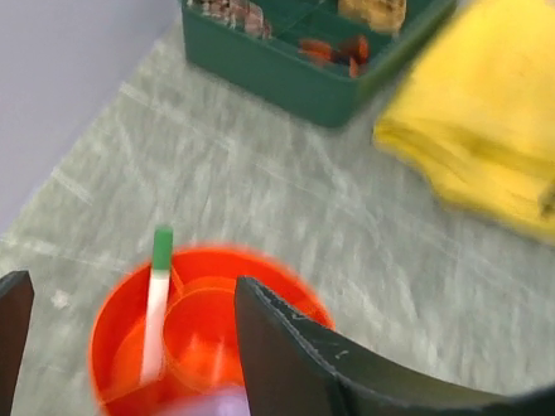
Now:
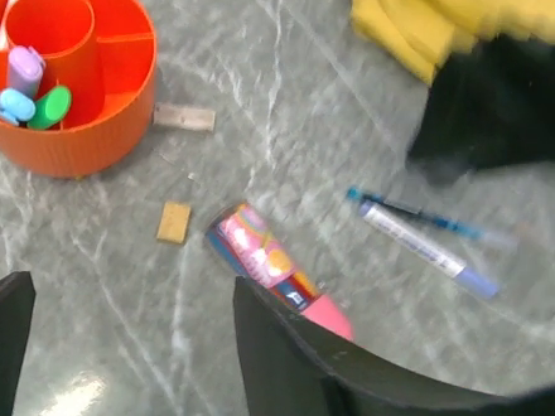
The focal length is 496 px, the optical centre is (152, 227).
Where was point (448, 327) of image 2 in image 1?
out of view
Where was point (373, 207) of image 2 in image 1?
out of view
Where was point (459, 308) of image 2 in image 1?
out of view
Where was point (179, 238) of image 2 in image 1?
out of view
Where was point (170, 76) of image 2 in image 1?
hidden
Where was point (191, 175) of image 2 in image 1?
out of view
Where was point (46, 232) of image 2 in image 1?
out of view
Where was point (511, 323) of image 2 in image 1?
out of view
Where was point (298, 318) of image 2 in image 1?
on the gripper
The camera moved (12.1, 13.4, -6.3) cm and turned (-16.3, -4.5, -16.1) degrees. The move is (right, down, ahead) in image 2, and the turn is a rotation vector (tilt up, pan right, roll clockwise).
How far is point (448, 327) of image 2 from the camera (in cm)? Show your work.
Match in image 1: out of view, so can't triangulate
Depth by eye ≈ 39.1 cm
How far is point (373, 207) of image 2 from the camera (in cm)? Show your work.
Match in image 1: out of view, so can't triangulate
Depth by eye ≈ 41.5 cm
